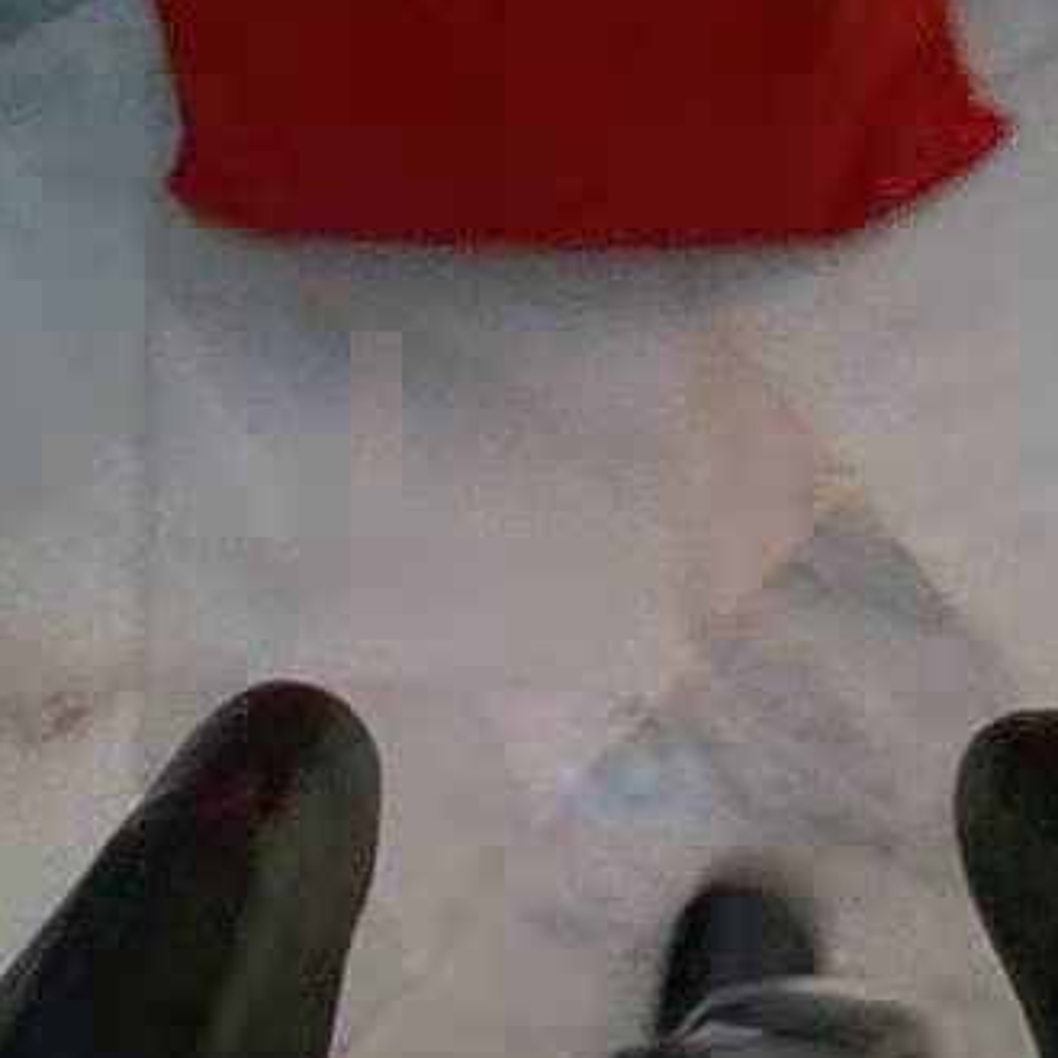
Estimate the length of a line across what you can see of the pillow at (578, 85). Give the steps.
True size ≈ 35.7 cm
Endpoints: (172, 85), (975, 85)
Apparent size = 975 - 172 = 803 px
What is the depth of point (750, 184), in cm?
56.5
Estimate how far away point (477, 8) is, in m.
0.474
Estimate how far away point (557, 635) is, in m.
0.625
